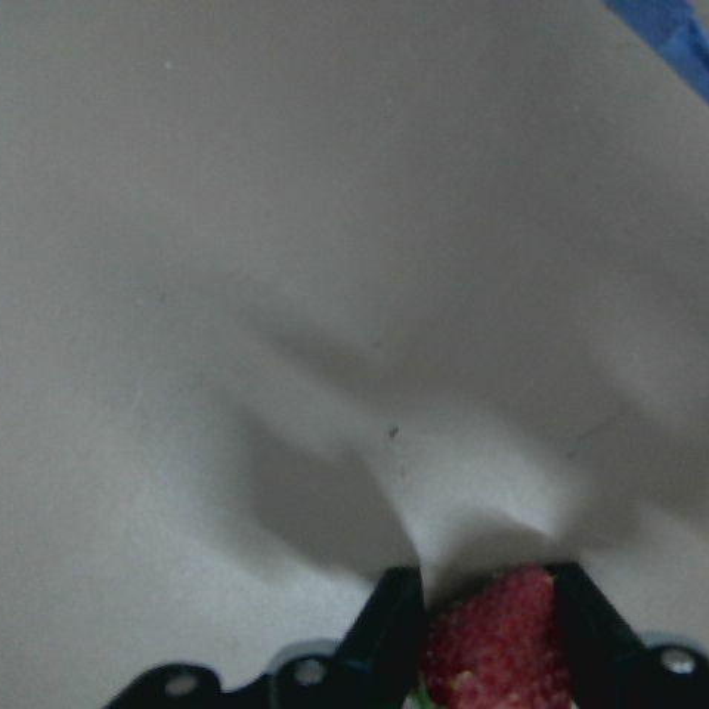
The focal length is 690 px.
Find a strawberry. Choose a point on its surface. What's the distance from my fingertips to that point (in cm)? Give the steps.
Where the fingertips would meet: pixel (481, 603), depth ≈ 16.0 cm
Strawberry: pixel (494, 656), depth ≈ 12.7 cm
Forward = object depth - fingertip depth = 12.7 - 16.0 = -3.3 cm
Right of the fingertips ≈ 0.0 cm
Down from the fingertips ≈ -0.2 cm
Straight-line distance = sqrt(forward^2 + right^2 + down^2) = sqrt((-3.3)^2 + 0.0^2 + (-0.2)^2) = 3.3 cm
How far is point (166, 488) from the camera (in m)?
0.14
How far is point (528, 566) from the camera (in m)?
0.15
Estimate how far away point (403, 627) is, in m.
0.13
